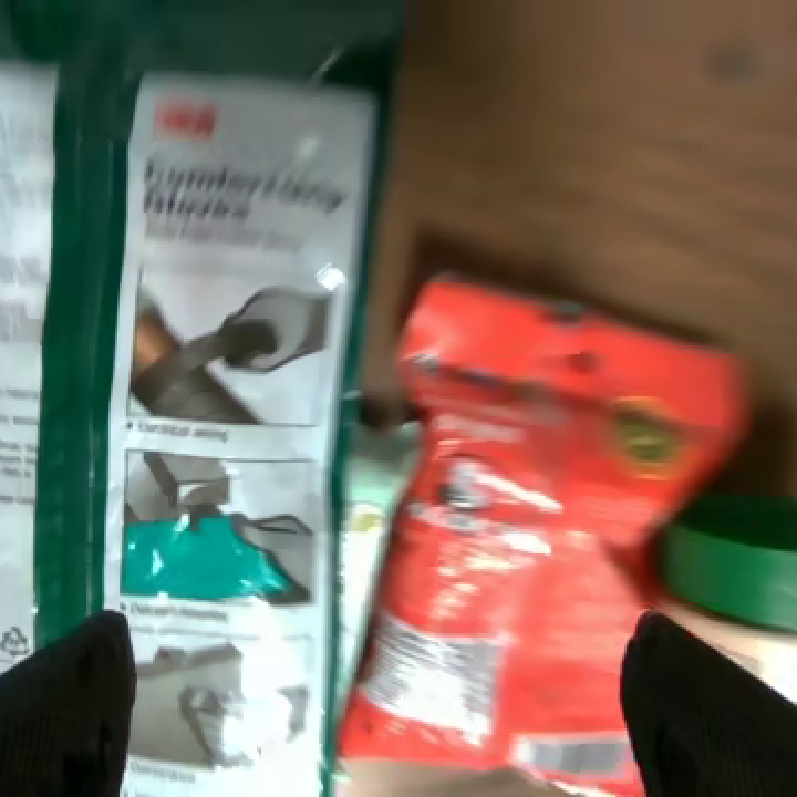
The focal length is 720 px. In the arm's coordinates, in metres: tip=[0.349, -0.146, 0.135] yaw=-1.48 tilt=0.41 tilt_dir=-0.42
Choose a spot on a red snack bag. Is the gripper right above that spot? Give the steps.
Red snack bag: pixel (581, 408)
Spot straight below the gripper: (292, 488)
Error right in the picture ~ 0.089 m
Error up in the picture ~ 0.019 m
Picture right, in the arm's axes = (cos(yaw), sin(yaw)) = (cos(-1.48), sin(-1.48)) = (0.091, -0.996)
Picture up, in the arm's axes = (-sin(yaw), cos(yaw)) = (0.996, 0.091)
Move = error right * picture right + error up * picture up = 0.089 * (0.091, -0.996) + 0.019 * (0.996, 0.091) = (0.027, -0.087) m
Goal = tip + move = (0.349, -0.146) + (0.027, -0.087) = (0.376, -0.233) m
Distance to move = sqrt(0.027**2 + (-0.087)**2) = 0.091 m
Lined up (within 0.02 m)? 0.091 >= 0.02, so no
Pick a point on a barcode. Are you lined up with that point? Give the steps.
Barcode: pixel (592, 760)
Spot straight below the gripper: (292, 488)
Error right in the picture ~ 0.099 m
Error up in the picture ~ -0.097 m
Picture right, in the arm's axes = (cos(yaw), sin(yaw)) = (cos(-1.48), sin(-1.48)) = (0.091, -0.996)
Picture up, in the arm's axes = (-sin(yaw), cos(yaw)) = (0.996, 0.091)
Move = error right * picture right + error up * picture up = 0.099 * (0.091, -0.996) + (-0.097) * (0.996, 0.091) = (-0.088, -0.107) m
Goal = tip + move = (0.349, -0.146) + (-0.088, -0.107) = (0.261, -0.253) m
Distance to move = sqrt((-0.088)**2 + (-0.107)**2) = 0.139 m
Lined up (within 0.02 m)? 0.139 >= 0.02, so no
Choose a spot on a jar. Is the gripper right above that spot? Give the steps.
Jar: pixel (778, 567)
Spot straight below the gripper: (292, 488)
Error right in the picture ~ 0.134 m
Error up in the picture ~ -0.023 m
Picture right, in the arm's axes = (cos(yaw), sin(yaw)) = (cos(-1.48), sin(-1.48)) = (0.091, -0.996)
Picture up, in the arm's axes = (-sin(yaw), cos(yaw)) = (0.996, 0.091)
Move = error right * picture right + error up * picture up = 0.134 * (0.091, -0.996) + (-0.023) * (0.996, 0.091) = (-0.011, -0.136) m
Goal = tip + move = (0.349, -0.146) + (-0.011, -0.136) = (0.338, -0.282) m
Distance to move = sqrt((-0.011)**2 + (-0.136)**2) = 0.136 m
Lined up (within 0.02 m)? 0.136 >= 0.02, so no
